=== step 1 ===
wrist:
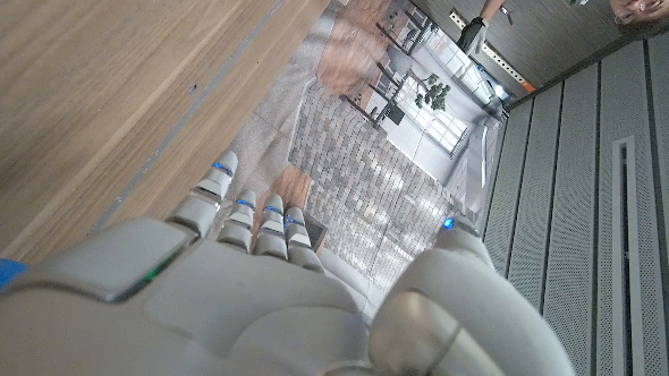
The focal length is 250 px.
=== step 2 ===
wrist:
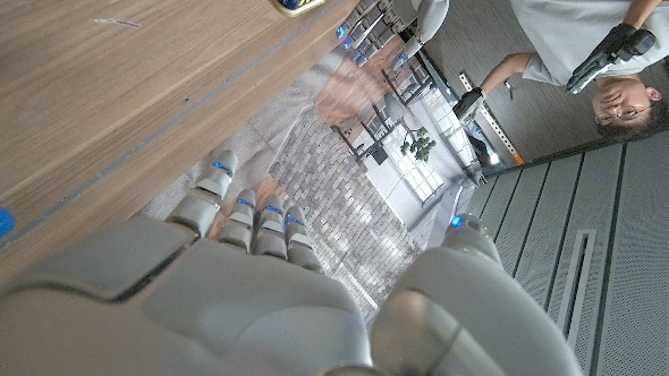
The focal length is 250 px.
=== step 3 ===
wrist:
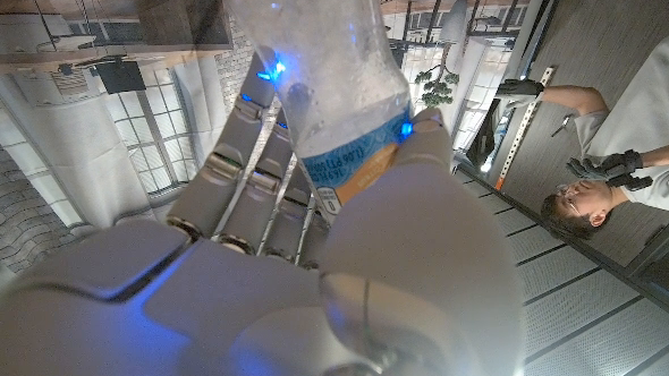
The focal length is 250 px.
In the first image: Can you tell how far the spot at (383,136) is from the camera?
33.3 in
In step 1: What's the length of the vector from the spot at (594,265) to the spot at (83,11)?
69.3 in
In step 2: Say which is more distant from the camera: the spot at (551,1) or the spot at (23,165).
The spot at (551,1)
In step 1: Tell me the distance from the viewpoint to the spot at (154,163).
12.1 in
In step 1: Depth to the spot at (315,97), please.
30.3 in
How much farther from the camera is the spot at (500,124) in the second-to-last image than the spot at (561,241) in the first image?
27.6 in
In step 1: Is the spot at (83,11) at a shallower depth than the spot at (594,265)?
Yes
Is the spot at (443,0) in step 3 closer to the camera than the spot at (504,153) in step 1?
Yes
